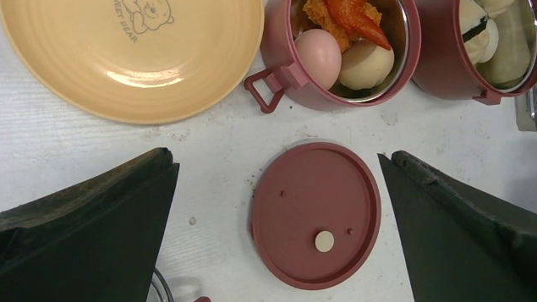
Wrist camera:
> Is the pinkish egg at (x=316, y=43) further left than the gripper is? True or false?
false
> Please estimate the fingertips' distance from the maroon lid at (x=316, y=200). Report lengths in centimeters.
Around 23.8 centimeters to the maroon lid at (x=316, y=200).
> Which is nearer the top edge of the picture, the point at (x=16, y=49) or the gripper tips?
The point at (x=16, y=49) is closer to the top edge than the gripper tips.
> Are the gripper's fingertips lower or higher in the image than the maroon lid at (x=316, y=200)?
The gripper's fingertips are higher in the image.
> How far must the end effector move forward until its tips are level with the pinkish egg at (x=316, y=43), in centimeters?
18.4 centimeters along the approach axis.
